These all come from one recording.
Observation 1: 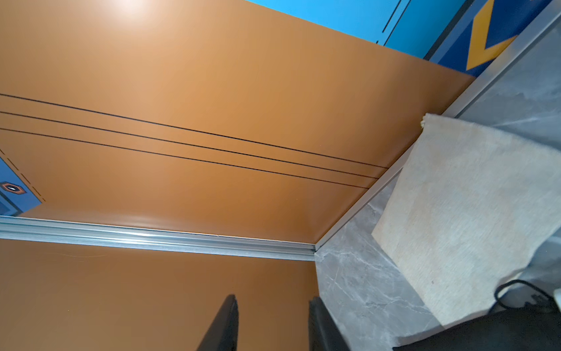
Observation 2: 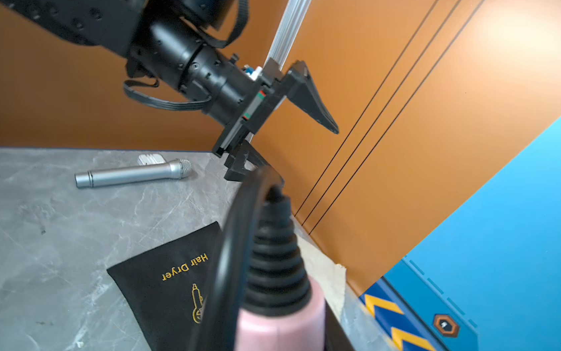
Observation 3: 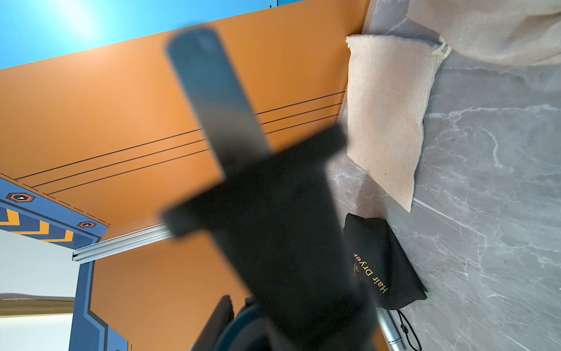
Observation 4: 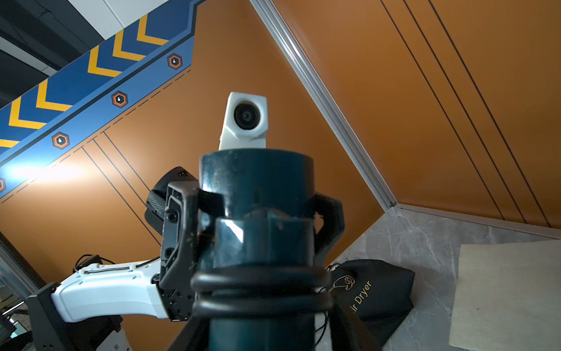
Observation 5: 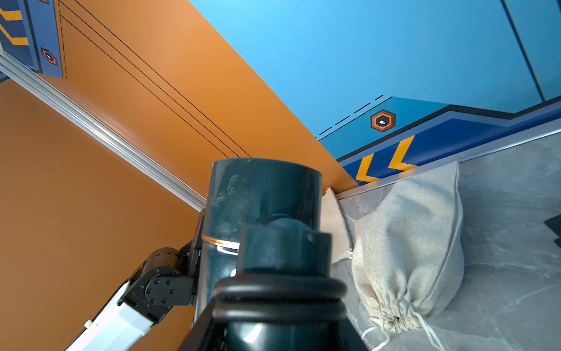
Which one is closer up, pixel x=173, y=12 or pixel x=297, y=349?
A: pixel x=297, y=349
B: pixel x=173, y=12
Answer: A: pixel x=297, y=349
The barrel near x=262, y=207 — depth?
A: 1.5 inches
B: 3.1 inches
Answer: B: 3.1 inches
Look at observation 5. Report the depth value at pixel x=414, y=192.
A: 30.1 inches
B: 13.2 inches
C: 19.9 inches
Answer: B: 13.2 inches
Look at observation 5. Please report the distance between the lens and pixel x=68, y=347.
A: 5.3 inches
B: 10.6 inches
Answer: B: 10.6 inches
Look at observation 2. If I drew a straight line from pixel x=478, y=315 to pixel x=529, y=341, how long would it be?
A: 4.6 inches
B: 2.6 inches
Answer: B: 2.6 inches
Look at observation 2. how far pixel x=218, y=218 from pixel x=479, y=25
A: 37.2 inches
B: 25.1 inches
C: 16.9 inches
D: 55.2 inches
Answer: B: 25.1 inches
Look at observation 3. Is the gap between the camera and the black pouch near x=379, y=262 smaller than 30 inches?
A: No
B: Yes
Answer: B: Yes
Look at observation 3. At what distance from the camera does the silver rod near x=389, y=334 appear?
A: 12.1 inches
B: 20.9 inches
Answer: B: 20.9 inches
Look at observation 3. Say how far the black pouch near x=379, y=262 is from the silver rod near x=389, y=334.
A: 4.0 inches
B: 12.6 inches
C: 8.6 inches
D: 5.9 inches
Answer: C: 8.6 inches
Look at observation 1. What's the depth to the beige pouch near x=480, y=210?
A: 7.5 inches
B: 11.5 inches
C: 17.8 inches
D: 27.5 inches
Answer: B: 11.5 inches
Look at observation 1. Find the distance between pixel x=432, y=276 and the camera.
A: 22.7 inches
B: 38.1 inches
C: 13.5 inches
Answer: C: 13.5 inches
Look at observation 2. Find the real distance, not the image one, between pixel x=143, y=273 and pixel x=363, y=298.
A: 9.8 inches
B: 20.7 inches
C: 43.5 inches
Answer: B: 20.7 inches
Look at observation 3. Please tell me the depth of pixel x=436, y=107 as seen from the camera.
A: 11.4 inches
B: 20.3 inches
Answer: A: 11.4 inches
